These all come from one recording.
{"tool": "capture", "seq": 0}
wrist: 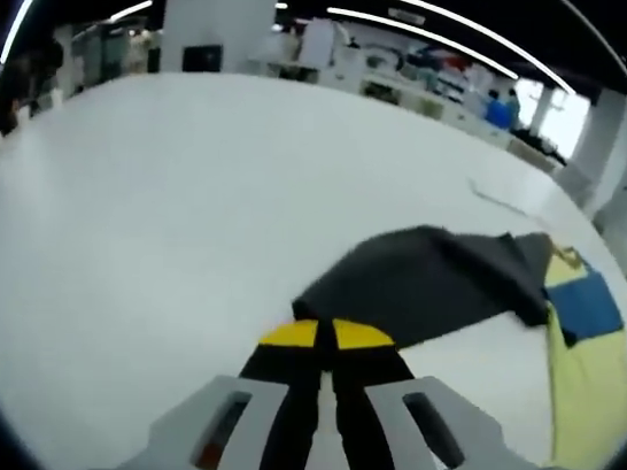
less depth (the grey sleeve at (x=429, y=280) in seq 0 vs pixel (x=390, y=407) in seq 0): pixel (x=390, y=407) in seq 0
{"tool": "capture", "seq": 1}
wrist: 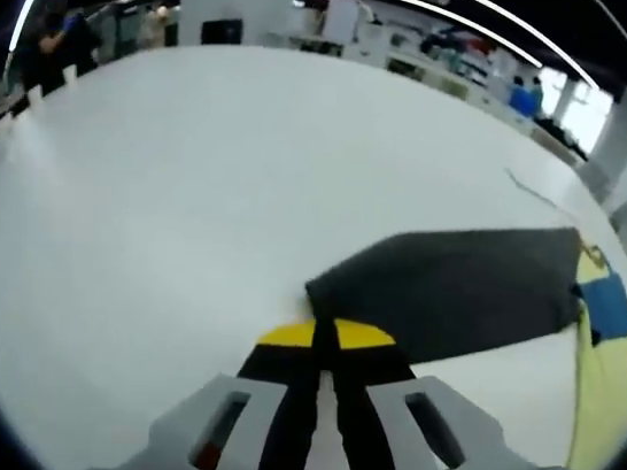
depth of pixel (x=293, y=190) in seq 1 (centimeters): 20.4
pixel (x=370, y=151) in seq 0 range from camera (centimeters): 39.8
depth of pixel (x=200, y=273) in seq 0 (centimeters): 16.9
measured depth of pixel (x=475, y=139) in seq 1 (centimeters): 39.9
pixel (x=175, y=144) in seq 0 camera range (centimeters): 31.8
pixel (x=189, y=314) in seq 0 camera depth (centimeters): 14.4
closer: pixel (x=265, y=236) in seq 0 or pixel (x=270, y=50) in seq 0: pixel (x=265, y=236) in seq 0
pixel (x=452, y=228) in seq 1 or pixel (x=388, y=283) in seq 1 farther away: pixel (x=452, y=228) in seq 1
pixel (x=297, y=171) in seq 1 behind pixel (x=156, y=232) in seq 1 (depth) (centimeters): 6.8
